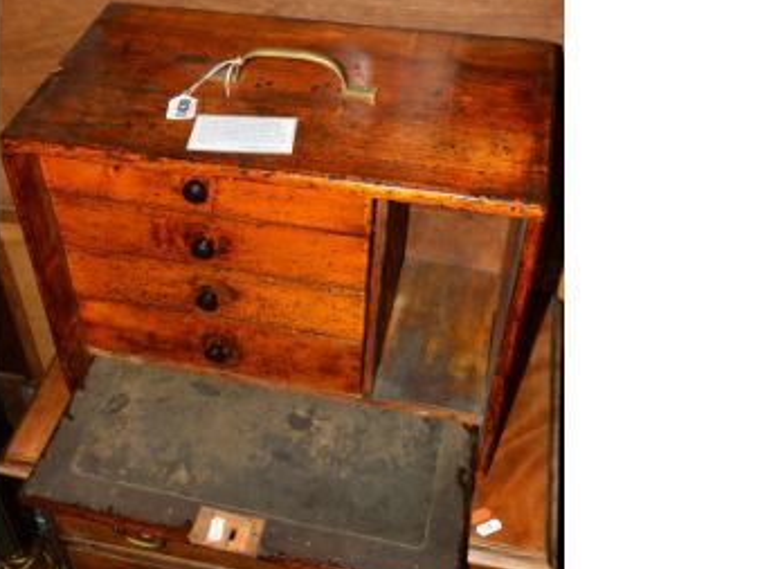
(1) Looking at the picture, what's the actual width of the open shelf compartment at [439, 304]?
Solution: It measures about 5.6in.
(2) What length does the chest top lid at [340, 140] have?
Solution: I make the chest top lid at [340, 140] about 17.5in.
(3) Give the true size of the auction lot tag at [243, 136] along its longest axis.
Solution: Roughly 3.6in.
